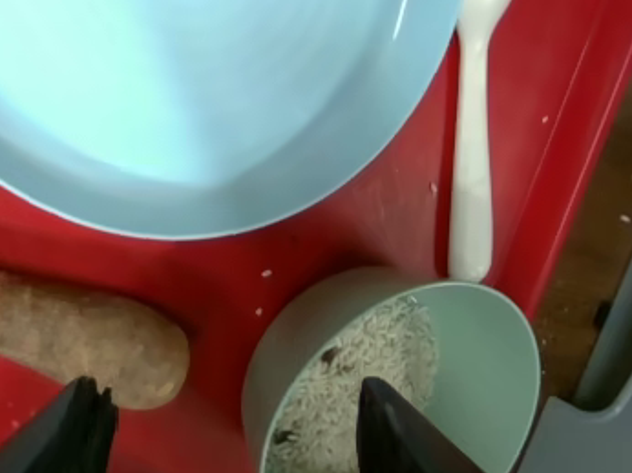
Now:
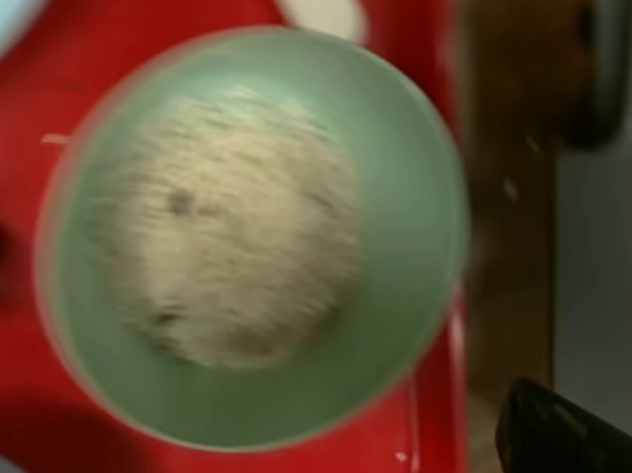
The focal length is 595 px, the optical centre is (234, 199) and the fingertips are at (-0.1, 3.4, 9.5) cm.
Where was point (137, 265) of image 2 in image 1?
[285, 390]
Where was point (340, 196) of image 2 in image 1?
[421, 382]
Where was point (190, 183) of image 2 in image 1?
[343, 343]
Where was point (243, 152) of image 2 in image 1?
[385, 334]
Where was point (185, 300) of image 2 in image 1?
[301, 430]
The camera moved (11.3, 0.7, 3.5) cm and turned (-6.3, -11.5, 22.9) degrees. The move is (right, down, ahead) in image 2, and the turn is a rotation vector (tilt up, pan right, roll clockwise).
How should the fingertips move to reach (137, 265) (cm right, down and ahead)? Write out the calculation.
Match in image 1: (285, 390)
Lens distortion: small
Corrected for the turn = (285, 390) rotated by (6.3, 11.5, -22.9) degrees = (463, 270)
Shift in x = 463 - 137 = 326 px
Pixels from centre = 463 - 234 = 229 px
Depth = (focal length × move right - pixels from centre × move ahead) / shift = (595 × 11.3 - 229 × 3.5) / 326 = (6723.5 - 801.5) / 326 = 5922 / 326 = 18.2 cm
Right of the camera = (x - centre x) × depth / focal length = (137 - 234) × 18.2 / 595 = -3.0 cm
Down from the camera = (y - centre y) × depth / focal length = (265 - 199) × 18.2 / 595 = 2.0 cm
Offset = (right, down, depth) - fingertips = (-3.0, 2.0, 18.2) - (-0.1, 3.4, 9.5) = (-2.9, -1.4, 8.7) cm
Would closing now pinch that exact spot? no
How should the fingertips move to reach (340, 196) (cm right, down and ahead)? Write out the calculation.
Match in image 1: (421, 382)
Lens distortion: small
Corrected for the turn = (421, 382) rotated by (6.3, 11.5, -22.9) degrees = (605, 211)
Shift in x = 605 - 340 = 265 px
Pixels from centre = 605 - 234 = 371 px
Depth = (focal length × move right - pixels from centre × move ahead) / shift = (595 × 11.3 - 371 × 3.5) / 265 = (6723.5 - 1298.5) / 265 = 5425 / 265 = 20.5 cm
Right of the camera = (x - centre x) × depth / focal length = (340 - 234) × 20.5 / 595 = 3.7 cm
Down from the camera = (y - centre y) × depth / focal length = (196 - 199) × 20.5 / 595 = -0.1 cm
Offset = (right, down, depth) - fingertips = (3.7, -0.1, 20.5) - (-0.1, 3.4, 9.5) = (3.8, -3.5, 11.0) cm
Would closing now pinch that exact spot? no
